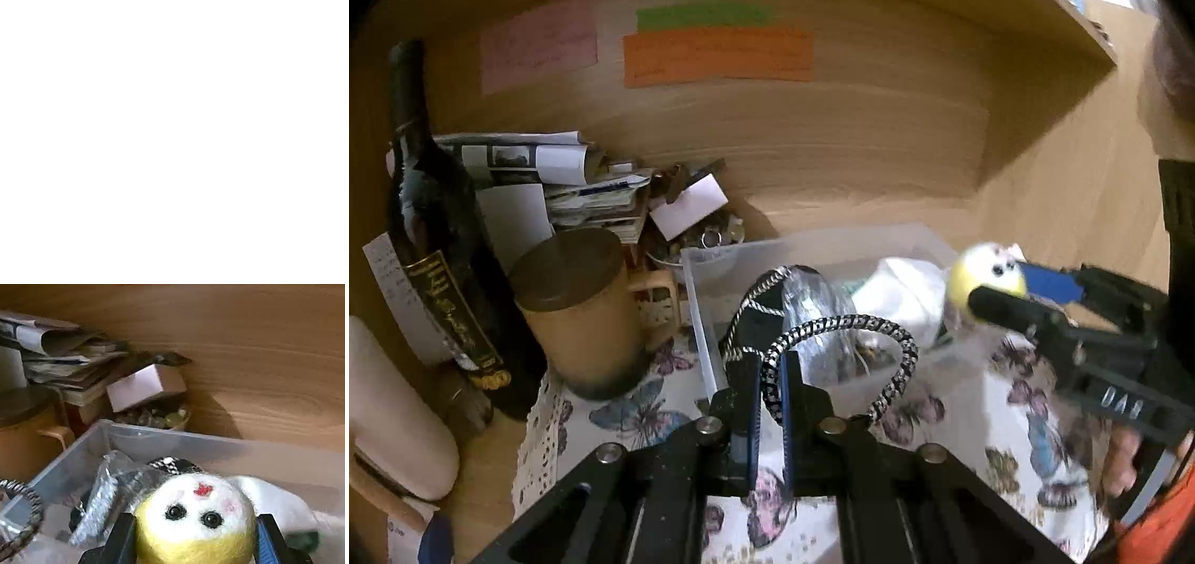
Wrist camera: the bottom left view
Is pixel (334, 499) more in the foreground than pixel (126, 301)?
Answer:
yes
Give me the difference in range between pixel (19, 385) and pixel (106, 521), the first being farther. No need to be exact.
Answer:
152 millimetres
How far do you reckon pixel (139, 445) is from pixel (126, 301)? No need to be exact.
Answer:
199 millimetres
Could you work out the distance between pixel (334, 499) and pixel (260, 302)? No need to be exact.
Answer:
223 millimetres
